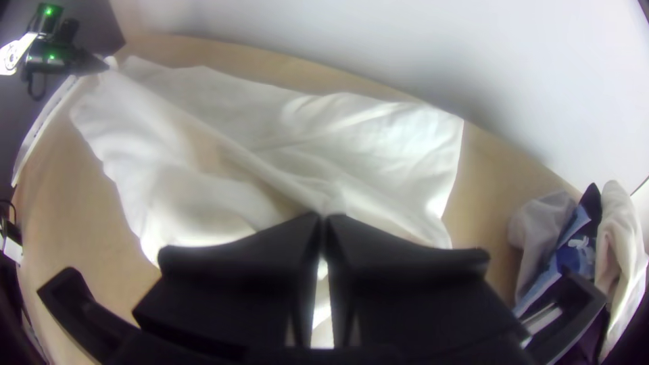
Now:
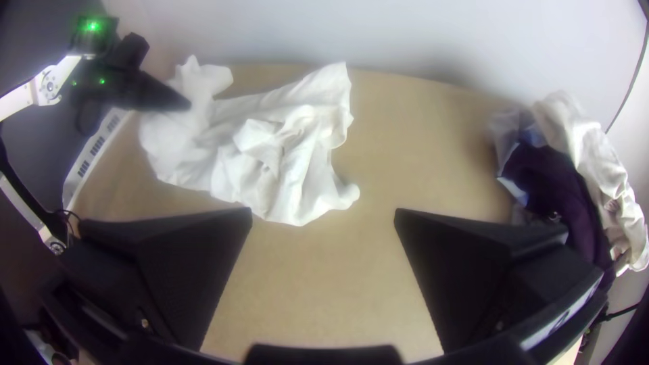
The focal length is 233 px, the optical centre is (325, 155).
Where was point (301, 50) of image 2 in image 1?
[277, 30]
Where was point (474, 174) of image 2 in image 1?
hidden
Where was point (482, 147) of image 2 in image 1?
[501, 245]
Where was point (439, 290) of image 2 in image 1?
on the gripper
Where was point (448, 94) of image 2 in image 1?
[470, 142]
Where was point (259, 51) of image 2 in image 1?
[228, 24]
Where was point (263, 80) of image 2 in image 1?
[210, 64]
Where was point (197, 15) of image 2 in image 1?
out of view
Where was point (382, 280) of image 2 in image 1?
out of view
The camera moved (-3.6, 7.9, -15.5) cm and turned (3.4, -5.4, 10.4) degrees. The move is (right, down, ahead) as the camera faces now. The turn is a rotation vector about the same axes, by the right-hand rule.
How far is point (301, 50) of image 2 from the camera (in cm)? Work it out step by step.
Match in image 1: (277, 30)
Lens distortion: too large to triangulate
Estimated depth ≈ 61.9 cm
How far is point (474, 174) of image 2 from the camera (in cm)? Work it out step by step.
Match in image 1: hidden, so can't triangulate
Estimated depth ≈ 28.4 cm
